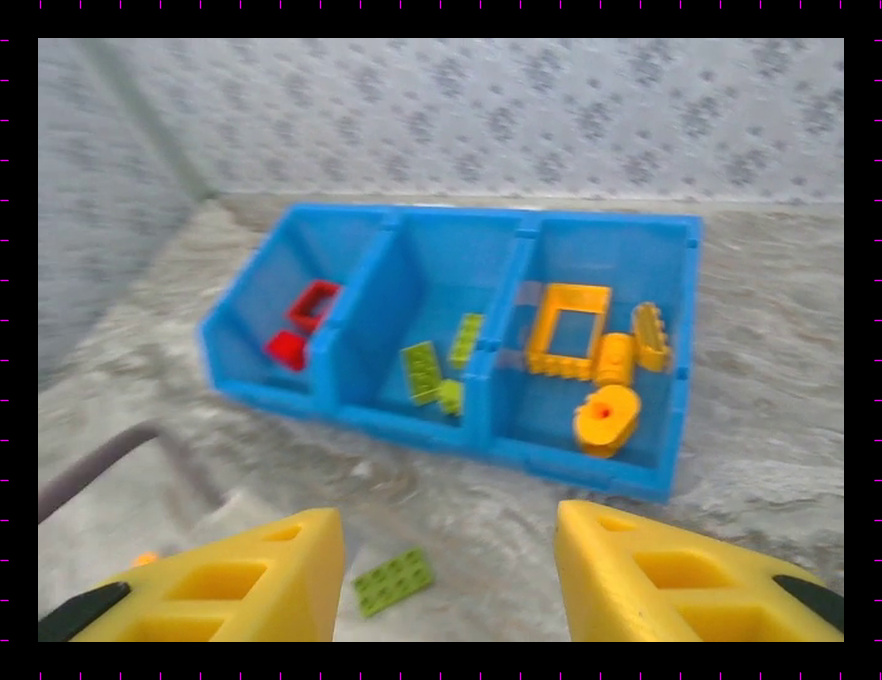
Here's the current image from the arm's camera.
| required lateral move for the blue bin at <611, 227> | right |
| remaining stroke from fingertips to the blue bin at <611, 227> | 39 centimetres |
